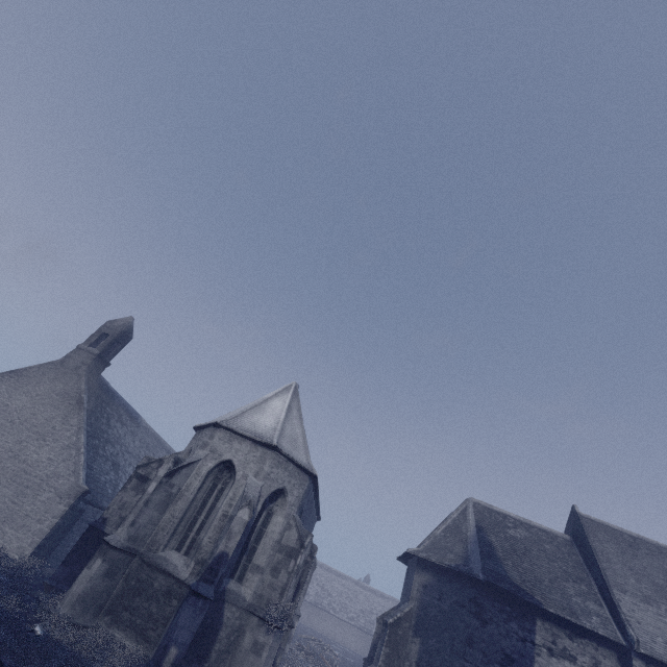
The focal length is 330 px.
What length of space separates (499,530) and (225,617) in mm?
15102

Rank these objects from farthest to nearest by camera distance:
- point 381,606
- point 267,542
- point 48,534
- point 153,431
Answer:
point 381,606
point 153,431
point 48,534
point 267,542

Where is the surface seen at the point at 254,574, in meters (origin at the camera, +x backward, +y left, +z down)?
(-12.98, 3.06, 9.39)

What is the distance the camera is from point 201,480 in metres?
13.6

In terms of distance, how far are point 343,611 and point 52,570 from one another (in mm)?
55266

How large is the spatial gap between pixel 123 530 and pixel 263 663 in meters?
6.52

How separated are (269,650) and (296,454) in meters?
6.67

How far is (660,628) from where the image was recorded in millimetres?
14836

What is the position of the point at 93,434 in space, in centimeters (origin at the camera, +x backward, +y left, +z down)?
(-1938, 1396, 584)

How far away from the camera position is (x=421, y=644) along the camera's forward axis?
50.6ft

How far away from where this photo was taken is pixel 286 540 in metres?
13.9

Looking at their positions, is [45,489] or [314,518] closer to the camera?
[45,489]

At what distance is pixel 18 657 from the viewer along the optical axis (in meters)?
7.16

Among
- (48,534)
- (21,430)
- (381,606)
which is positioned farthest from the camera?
(381,606)

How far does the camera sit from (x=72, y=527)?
54.1ft

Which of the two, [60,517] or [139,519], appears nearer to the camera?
[139,519]

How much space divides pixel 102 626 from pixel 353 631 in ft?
190

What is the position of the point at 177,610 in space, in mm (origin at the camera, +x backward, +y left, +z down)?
(-10742, 5019, 8913)

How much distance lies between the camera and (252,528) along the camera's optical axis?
13.6 m

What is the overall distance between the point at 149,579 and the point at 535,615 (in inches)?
644

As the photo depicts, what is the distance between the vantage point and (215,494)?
13703 millimetres

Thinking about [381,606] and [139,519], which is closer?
[139,519]

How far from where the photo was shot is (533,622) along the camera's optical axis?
1487 centimetres
